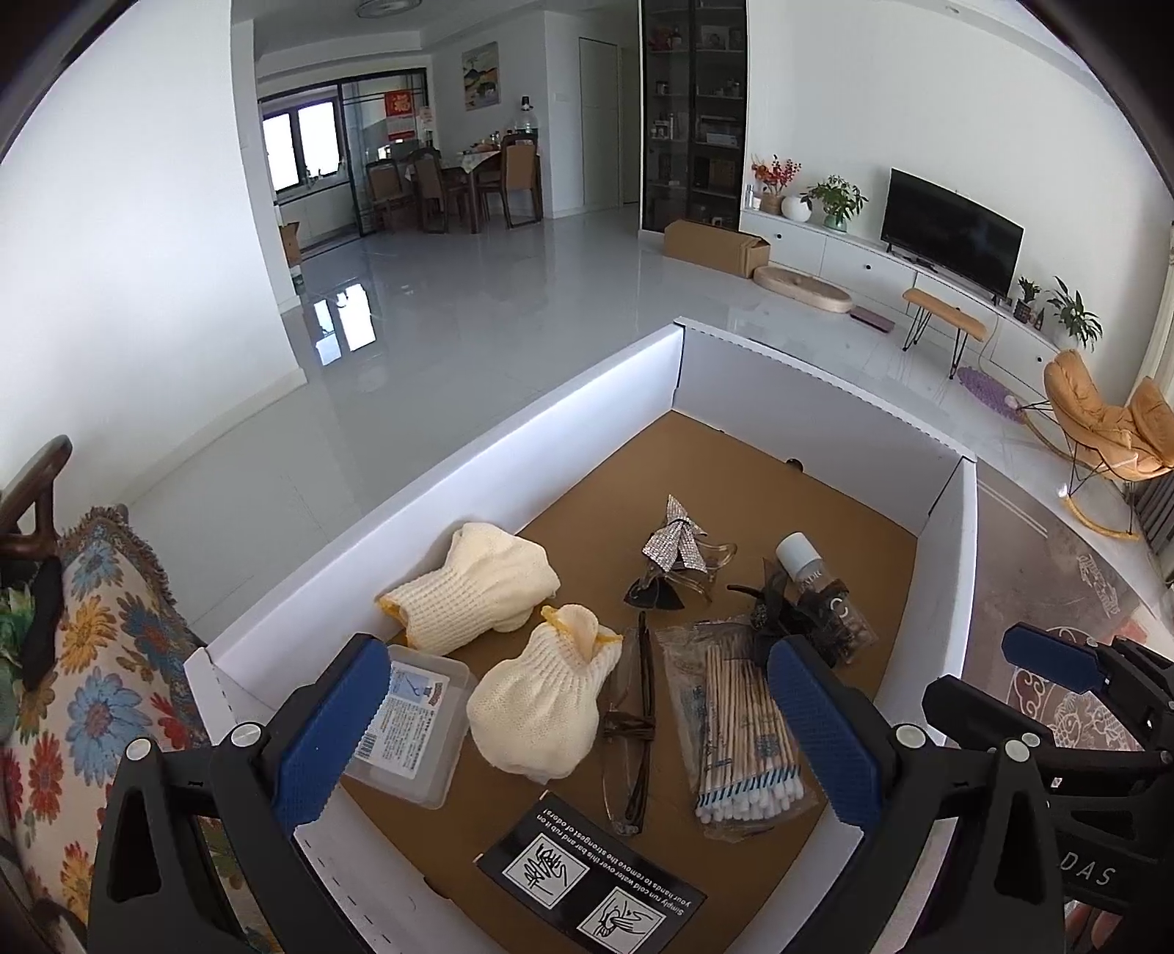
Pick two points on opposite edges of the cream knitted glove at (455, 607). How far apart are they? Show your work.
True size ~ 9.5 cm
Edges: (411, 646), (531, 541)
Apparent size = sqrt((531 - 411)**2 + (646 - 541)**2) = 159 px
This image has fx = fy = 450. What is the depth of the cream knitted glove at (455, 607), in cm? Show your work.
Distance from the camera = focal length * true size / apparent size = 450 * 9.5 / 159 = 26.9 cm
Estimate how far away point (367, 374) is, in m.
1.663
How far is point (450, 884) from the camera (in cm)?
16.9
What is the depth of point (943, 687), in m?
0.088
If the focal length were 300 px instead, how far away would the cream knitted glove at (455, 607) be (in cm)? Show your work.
Distance from the camera = focal length * true size / apparent size = 300 * 9.5 / 159 = 17.9 cm
